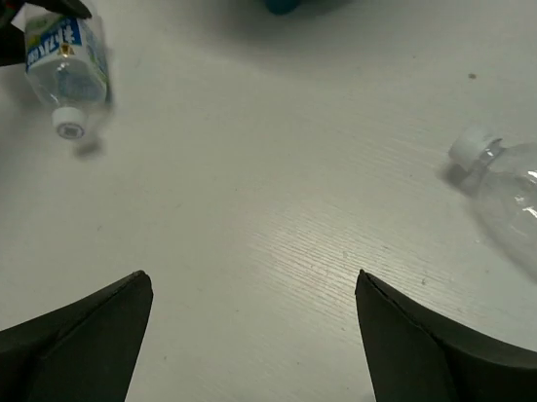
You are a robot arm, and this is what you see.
(1) Along the horizontal axis, is the end effector left of the white cap at pixel (68, 119)? True or false?
Solution: false
(2) So in this frame, is the gripper off to the left or the right of the bottle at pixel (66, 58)?
Solution: right
(3) For moving the bottle to the white cap at pixel (68, 119), state the direction in the image: up or down.
Solution: down
